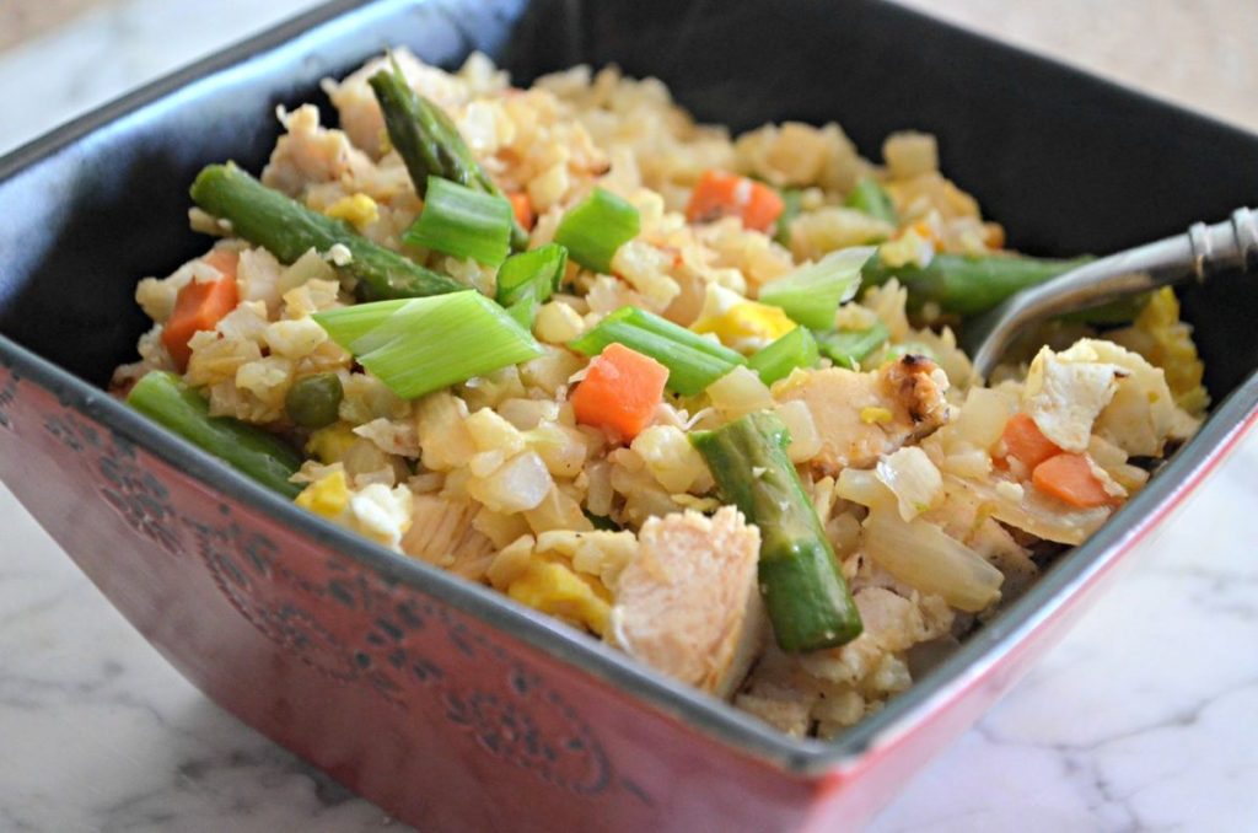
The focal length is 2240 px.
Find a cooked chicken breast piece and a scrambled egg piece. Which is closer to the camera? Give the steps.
Cooked chicken breast piece: pixel (692, 600), depth ≈ 28.3 cm
Scrambled egg piece: pixel (1167, 349), depth ≈ 36.9 cm
Compare the depths: 28.3 < 36.9
Closer to the camera: cooked chicken breast piece
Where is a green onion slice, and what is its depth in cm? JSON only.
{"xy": [430, 340], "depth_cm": 31.7}
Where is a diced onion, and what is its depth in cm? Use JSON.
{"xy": [931, 562], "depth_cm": 31.1}
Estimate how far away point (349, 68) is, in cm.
38.6
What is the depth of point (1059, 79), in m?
0.394
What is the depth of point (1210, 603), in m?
0.373
